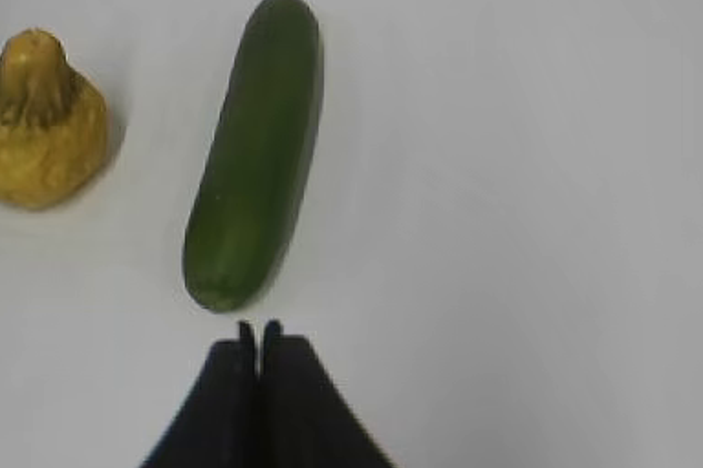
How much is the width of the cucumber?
4.4 cm wide.
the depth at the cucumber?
The cucumber sits about 37.5 cm away.
